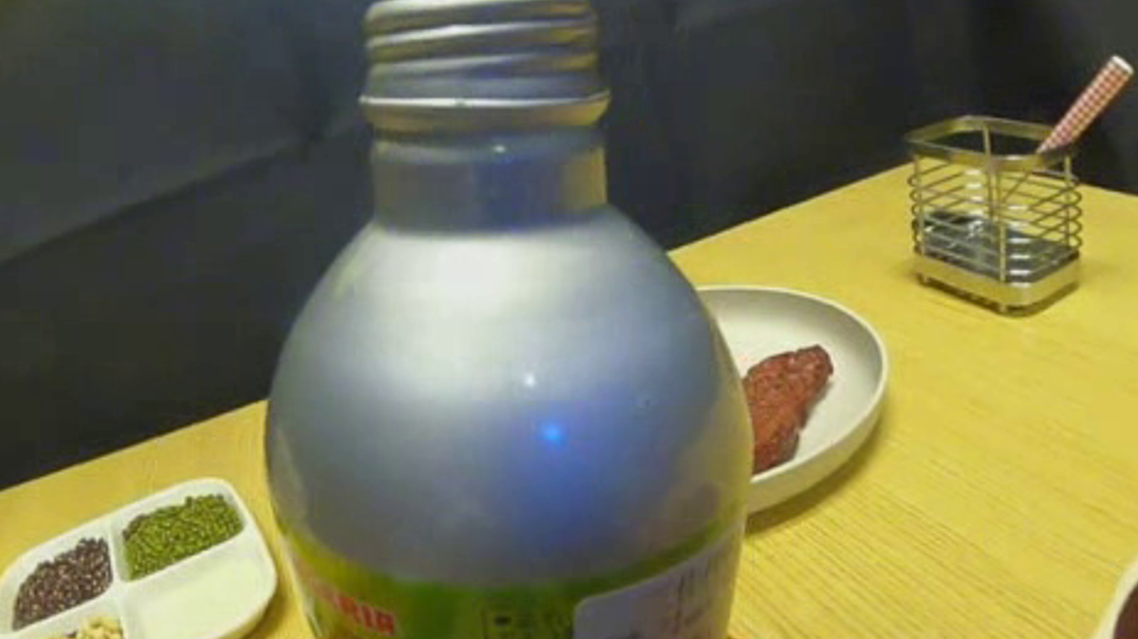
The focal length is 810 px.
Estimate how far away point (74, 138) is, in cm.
49.9
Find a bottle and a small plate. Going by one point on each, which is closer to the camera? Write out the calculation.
Bottle: pixel (505, 392), depth ≈ 8.0 cm
Small plate: pixel (768, 318), depth ≈ 40.6 cm
Depths: 8.0 < 40.6
Answer: bottle
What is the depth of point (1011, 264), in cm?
38.4
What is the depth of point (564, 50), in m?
0.08
